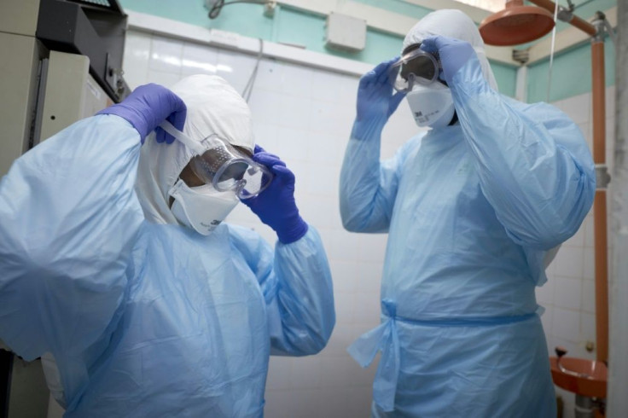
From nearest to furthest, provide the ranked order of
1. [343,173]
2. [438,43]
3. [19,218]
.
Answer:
[19,218], [438,43], [343,173]

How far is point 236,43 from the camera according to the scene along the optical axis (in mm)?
1951

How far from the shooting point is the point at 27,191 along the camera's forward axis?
24.0 inches

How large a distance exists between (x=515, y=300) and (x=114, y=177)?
3.33 feet

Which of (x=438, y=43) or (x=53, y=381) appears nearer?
(x=53, y=381)

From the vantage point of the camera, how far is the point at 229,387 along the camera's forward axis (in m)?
0.82

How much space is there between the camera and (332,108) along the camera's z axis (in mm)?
2156

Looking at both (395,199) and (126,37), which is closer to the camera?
(395,199)

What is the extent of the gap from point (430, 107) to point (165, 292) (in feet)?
2.90

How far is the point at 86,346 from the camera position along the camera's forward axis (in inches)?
27.8

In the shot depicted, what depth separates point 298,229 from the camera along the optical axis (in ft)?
3.63

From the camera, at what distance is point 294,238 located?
1.10 meters

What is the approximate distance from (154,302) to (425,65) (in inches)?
38.8

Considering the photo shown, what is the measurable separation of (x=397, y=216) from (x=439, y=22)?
0.61 m

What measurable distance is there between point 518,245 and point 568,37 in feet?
5.77

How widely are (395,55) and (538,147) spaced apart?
5.26ft

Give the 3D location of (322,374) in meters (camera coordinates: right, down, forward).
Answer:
(0.05, 0.85, 2.06)

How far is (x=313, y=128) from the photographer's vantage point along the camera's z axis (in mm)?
2115

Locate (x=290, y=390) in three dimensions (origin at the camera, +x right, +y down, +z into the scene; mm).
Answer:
(-117, 906, 1998)

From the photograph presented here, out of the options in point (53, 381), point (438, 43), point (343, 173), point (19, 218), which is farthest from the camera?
point (343, 173)

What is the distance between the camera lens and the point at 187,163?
2.89ft

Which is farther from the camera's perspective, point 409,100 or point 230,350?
point 409,100

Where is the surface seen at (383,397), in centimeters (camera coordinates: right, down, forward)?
(19, 53, 112)
